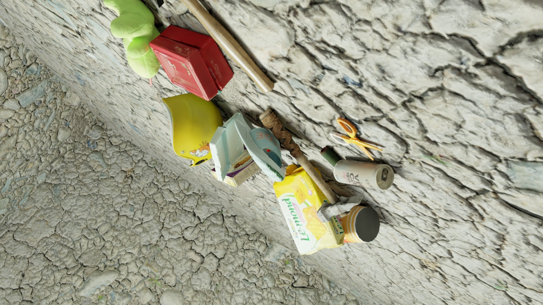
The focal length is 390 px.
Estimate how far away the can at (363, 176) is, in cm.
83.8
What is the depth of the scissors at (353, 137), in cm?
78.3
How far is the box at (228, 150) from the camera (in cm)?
112.0
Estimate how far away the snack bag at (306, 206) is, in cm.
107.4
